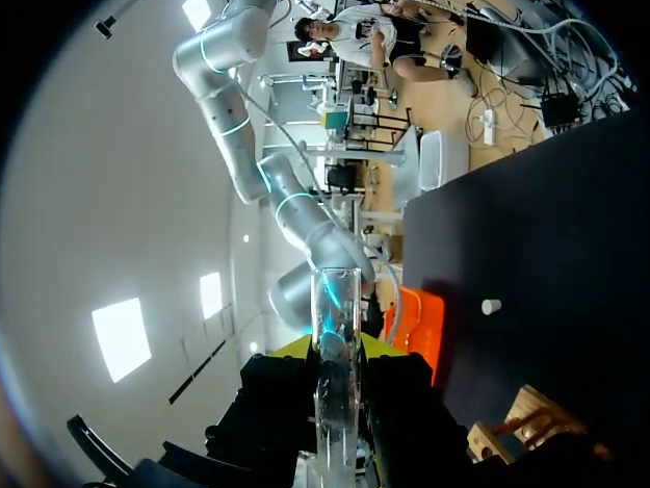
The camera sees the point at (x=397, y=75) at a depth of 7.6 ft.
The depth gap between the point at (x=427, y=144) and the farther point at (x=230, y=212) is 7.6 ft.
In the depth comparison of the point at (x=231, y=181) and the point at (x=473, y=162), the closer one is the point at (x=473, y=162).
